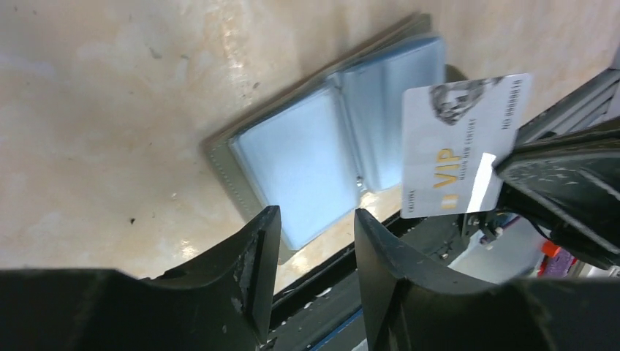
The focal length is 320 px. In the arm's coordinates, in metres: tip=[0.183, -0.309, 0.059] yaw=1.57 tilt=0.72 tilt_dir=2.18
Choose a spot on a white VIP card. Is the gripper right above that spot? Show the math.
White VIP card: pixel (456, 142)
Going straight down, the gripper lands at: (275, 184)
Error right in the picture ≈ 0.067 m
Error up in the picture ≈ 0.030 m
Picture right, in the arm's axes = (cos(yaw), sin(yaw)) = (cos(1.57), sin(1.57)) = (0.001, 1.000)
Picture up, in the arm's axes = (-sin(yaw), cos(yaw)) = (-1.000, 0.001)
Move = error right × picture right + error up × picture up = 0.067 × (0.001, 1.000) + 0.030 × (-1.000, 0.001) = (-0.030, 0.067) m
Goal = tip + move = (0.183, -0.309) + (-0.030, 0.067) = (0.153, -0.242) m
Length of the move = √((-0.030)² + 0.067²) = 0.073 m
Lined up (within 0.02 m)? 0.073 ≥ 0.02, so no
